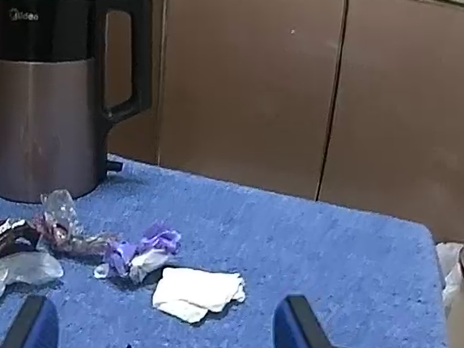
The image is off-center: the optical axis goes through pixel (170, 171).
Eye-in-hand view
Query: Give three numbers, x, y, z, in centimeters: the position of the white tissue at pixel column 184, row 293 relative to the camera, with axes x right, y down, z forward.
Result: [1.5, 9.9, 40.3]
Query: Measured from the camera, what are the coordinates of the brown electric kettle along x right, y down, z forward? Please use centimeters.
Result: [-12.8, -5.8, 53.4]
